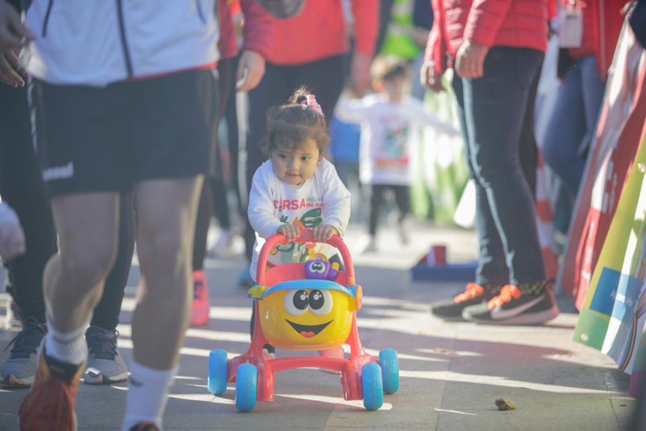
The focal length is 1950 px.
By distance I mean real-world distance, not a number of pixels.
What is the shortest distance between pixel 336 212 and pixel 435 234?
40.1 feet

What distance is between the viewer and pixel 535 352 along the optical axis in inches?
323

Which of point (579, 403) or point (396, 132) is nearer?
point (579, 403)

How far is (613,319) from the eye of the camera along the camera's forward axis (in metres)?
7.17

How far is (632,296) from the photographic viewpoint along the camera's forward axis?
690cm

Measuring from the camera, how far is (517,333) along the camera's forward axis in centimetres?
905

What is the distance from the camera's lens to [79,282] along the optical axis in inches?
202

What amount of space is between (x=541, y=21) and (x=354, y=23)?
2.85m

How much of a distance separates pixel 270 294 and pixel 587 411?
1.12 metres

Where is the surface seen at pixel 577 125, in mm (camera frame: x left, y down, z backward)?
(-1357, -483, -10383)

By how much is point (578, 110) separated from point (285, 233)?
4027 millimetres

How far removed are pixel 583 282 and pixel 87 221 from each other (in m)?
4.61

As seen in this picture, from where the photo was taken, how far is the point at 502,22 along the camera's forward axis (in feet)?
28.5

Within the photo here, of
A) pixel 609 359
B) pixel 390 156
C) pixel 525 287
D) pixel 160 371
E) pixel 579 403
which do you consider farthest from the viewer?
pixel 390 156

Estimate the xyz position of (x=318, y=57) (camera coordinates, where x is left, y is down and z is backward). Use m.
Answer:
(0.02, -0.81, -9.91)

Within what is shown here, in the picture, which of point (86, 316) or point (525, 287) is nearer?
point (86, 316)

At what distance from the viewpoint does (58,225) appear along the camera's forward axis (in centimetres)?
511

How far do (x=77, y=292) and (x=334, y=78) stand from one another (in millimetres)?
4887

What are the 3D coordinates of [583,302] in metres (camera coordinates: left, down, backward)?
(-1.09, 0.37, -8.17)

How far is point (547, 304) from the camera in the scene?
9.20 m

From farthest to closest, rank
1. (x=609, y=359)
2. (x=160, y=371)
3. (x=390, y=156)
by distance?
(x=390, y=156) → (x=609, y=359) → (x=160, y=371)

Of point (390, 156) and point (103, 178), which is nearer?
point (103, 178)

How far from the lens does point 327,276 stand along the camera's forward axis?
6.71 metres
